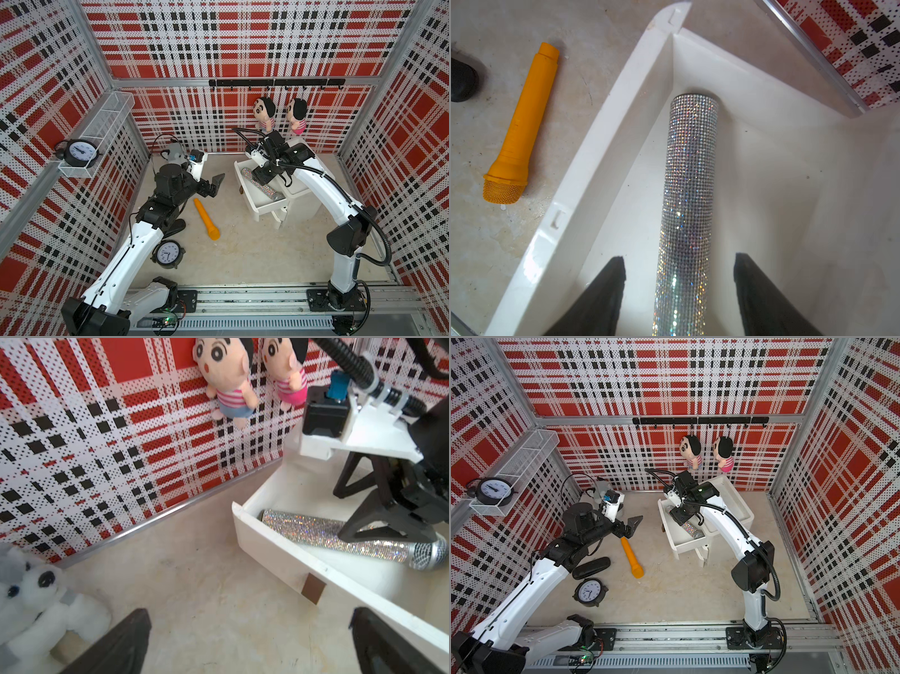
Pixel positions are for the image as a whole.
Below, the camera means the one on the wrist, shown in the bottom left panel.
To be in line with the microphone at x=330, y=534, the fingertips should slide 11 centimeters to the right.
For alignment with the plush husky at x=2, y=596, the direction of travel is left.
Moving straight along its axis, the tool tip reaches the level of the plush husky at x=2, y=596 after 11 centimeters.
